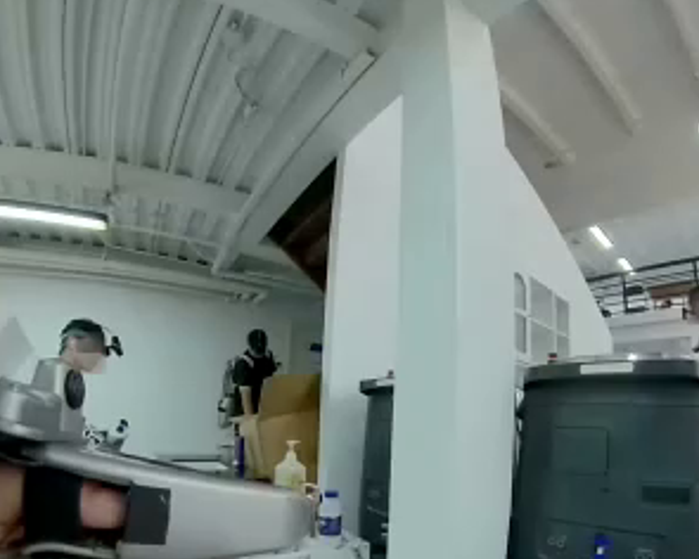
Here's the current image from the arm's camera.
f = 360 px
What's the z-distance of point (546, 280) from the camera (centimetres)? 238.5
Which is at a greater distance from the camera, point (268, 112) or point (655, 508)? point (268, 112)
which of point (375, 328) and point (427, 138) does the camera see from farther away point (375, 328)
